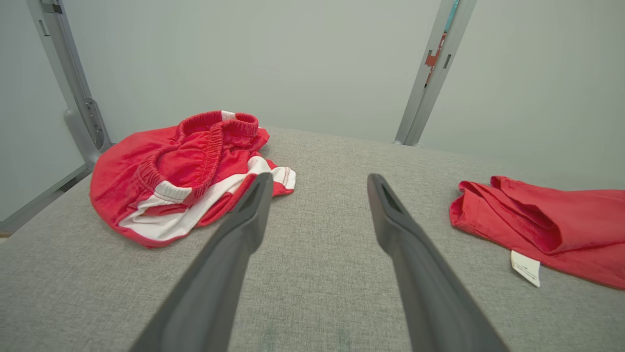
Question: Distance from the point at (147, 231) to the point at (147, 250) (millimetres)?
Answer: roughly 19 mm

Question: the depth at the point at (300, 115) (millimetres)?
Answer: roughly 707 mm

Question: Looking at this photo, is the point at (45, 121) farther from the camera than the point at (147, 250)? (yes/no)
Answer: yes

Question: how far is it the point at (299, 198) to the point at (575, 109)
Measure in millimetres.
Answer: roughly 860 mm

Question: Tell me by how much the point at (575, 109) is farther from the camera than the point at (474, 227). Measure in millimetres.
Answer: roughly 391 mm

